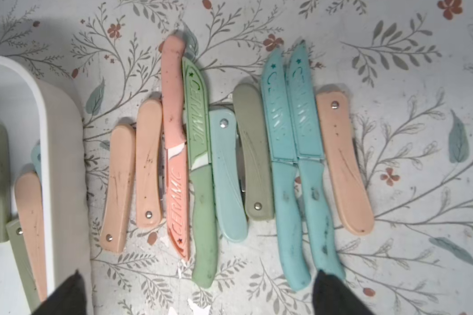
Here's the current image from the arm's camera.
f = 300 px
[INFO] finger alignment to the blue-green fruit knife at (274, 89): 5.1 cm right, then 0.3 cm up
[INFO] the blue-green fruit knife at (274, 89) approach depth from fingertips: 15.8 cm
[INFO] the green knife at (205, 232) from gripper fingertips: 14.4 cm
